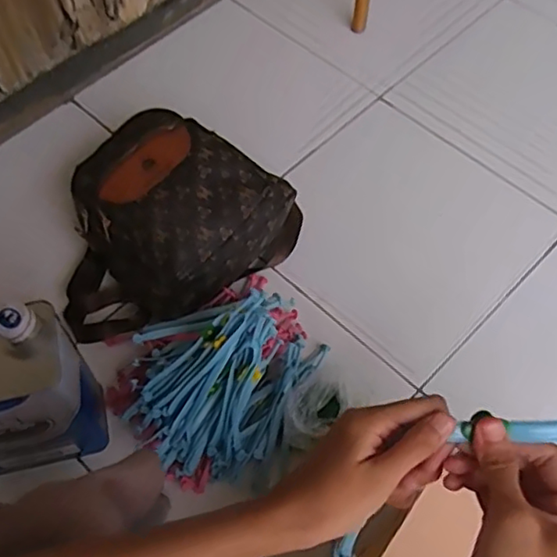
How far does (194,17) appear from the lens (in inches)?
45.69

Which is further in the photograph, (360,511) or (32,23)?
(32,23)

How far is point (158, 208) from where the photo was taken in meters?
0.792

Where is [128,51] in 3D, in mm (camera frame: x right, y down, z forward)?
(-277, -411, 1121)

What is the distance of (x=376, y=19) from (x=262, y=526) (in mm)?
1167

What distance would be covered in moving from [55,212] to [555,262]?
839mm

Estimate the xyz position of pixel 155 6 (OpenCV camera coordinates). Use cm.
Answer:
(-22.7, -49.1, 112.5)

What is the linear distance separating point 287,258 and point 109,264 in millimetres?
267

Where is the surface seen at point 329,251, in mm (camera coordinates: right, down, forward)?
(77, -39, 961)

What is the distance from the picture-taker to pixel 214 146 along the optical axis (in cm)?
83.6

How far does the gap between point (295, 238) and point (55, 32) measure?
530 mm

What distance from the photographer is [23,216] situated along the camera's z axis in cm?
106.2

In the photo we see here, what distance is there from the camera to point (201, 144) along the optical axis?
83.5 cm

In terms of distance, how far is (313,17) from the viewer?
1.274 metres

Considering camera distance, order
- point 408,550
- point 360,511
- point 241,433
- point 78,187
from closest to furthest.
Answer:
point 360,511 → point 408,550 → point 241,433 → point 78,187

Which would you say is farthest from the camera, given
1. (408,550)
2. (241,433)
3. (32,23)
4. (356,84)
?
(356,84)

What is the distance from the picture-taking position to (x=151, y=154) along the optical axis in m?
0.833

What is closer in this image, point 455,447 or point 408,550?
point 455,447

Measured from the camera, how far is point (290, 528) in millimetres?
317

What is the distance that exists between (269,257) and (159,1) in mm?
553

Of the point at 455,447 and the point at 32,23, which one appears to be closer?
the point at 455,447

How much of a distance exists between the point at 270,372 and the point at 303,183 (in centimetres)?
33.4

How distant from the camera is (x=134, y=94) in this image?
112.7 cm
